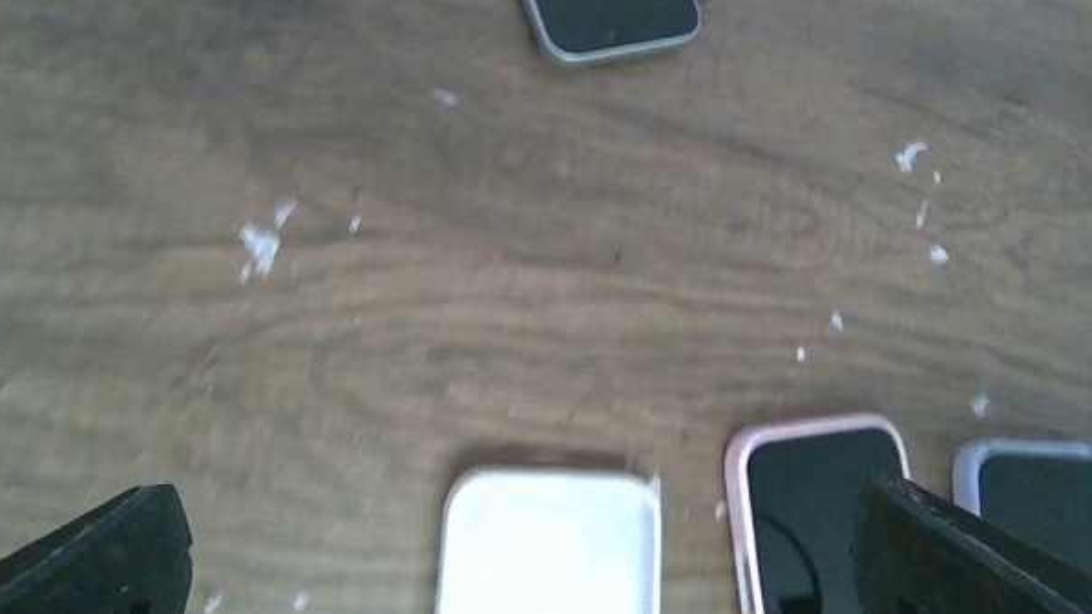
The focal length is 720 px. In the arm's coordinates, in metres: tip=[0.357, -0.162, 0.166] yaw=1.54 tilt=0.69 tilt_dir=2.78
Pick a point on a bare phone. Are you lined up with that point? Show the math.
Bare phone: pixel (1029, 486)
Going straight down, the gripper lands at: (401, 465)
Error right in the picture: about 0.254 m
Error up in the picture: about -0.015 m
Picture right, in the arm's axes = (cos(yaw), sin(yaw)) = (cos(1.54), sin(1.54)) = (0.031, 1.000)
Picture up, in the arm's axes = (-sin(yaw), cos(yaw)) = (-1.000, 0.031)
Move = error right * picture right + error up * picture up = 0.254 * (0.031, 1.000) + (-0.015) * (-1.000, 0.031) = (0.023, 0.254) m
New position = tip + move = (0.357, -0.162) + (0.023, 0.254) = (0.380, 0.092) m
Distance to move = sqrt(0.023^2 + 0.254^2) = 0.255 m
Lined up (within 0.02 m)? 0.255 >= 0.02, so no
